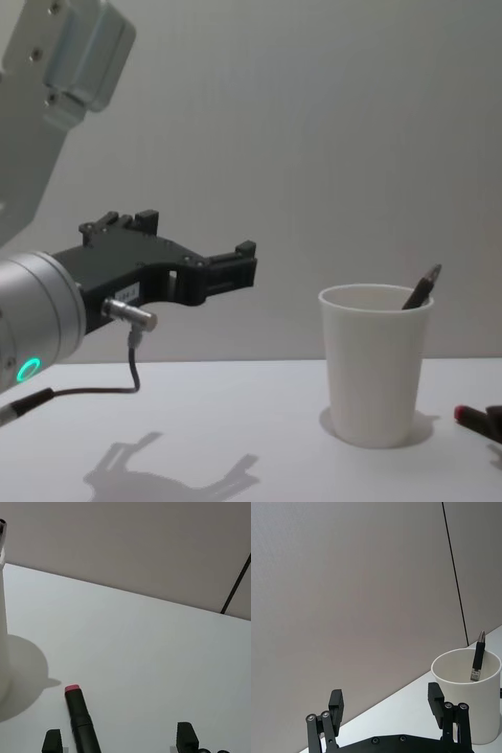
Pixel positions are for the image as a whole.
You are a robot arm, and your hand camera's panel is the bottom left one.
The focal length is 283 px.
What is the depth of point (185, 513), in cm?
25.2
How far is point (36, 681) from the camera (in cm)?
23.6
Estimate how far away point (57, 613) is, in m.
0.29
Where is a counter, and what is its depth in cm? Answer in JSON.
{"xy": [229, 689], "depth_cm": 25.4}
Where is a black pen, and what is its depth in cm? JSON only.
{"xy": [81, 741], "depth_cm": 19.2}
